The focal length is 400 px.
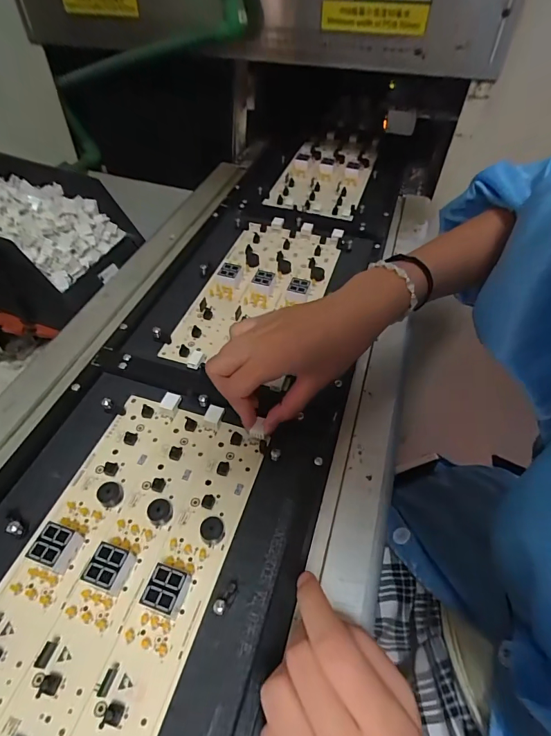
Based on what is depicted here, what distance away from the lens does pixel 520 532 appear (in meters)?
0.255

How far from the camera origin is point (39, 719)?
218 millimetres

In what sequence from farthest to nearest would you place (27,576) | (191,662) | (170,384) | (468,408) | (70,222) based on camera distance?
(468,408) → (70,222) → (170,384) → (27,576) → (191,662)

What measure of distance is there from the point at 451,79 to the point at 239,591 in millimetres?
622

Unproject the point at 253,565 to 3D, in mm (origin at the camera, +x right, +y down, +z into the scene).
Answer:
(-15, 135, 271)

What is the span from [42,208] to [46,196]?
23 mm

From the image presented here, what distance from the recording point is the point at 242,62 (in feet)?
1.917

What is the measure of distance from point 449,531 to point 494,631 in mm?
97

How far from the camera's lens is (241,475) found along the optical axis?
0.312 m

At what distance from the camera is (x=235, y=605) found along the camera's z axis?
255 mm

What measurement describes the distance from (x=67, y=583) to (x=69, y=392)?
15.5cm

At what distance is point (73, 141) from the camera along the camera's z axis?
29.53 inches

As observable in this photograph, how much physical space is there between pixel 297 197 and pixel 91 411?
1.384ft

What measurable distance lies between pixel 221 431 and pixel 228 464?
32mm

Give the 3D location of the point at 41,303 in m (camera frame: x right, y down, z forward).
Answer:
(-0.260, -0.071, 0.444)

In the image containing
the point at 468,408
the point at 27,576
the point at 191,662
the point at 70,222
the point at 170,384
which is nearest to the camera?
the point at 191,662

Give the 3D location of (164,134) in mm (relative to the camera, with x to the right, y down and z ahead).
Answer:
(-216, -455, 775)

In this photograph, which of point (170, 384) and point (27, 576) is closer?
point (27, 576)

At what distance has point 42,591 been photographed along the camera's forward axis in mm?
257

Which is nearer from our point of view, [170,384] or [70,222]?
[170,384]

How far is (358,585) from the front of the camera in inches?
10.03

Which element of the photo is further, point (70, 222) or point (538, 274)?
point (70, 222)

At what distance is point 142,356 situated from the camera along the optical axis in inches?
15.03
